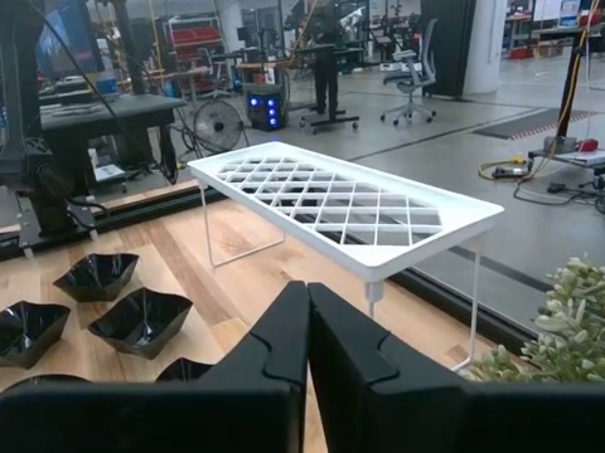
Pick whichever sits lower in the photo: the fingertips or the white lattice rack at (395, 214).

The fingertips are lower in the photo.

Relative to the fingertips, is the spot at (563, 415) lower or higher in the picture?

In the picture, the spot at (563, 415) appears lower than the fingertips.

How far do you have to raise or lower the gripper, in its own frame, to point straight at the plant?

That's 1.2 inches down, gripper frame.

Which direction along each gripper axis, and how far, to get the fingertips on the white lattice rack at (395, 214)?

Move the gripper 3.7 inches right, 2.1 inches down and 8.9 inches forward.

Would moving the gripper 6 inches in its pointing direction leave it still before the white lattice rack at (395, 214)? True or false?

true

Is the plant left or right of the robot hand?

Right, that's it.

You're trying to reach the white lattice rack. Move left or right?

That's right.

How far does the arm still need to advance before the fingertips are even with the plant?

Around 0.7 inches to go.

